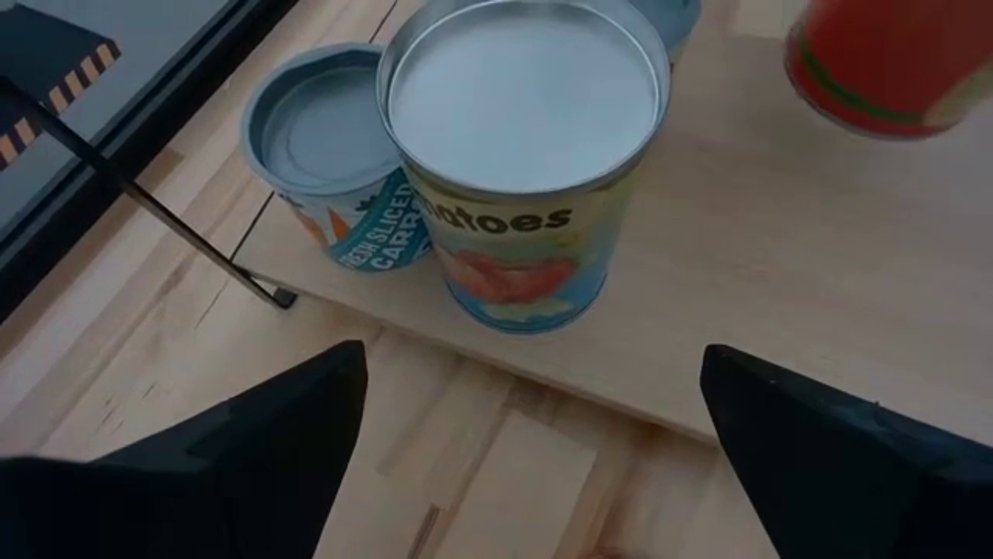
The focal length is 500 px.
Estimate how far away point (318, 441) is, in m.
0.08
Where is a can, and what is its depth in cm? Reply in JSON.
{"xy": [522, 92], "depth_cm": 11.9}
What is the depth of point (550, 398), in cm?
22.7
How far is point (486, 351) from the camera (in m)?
0.19
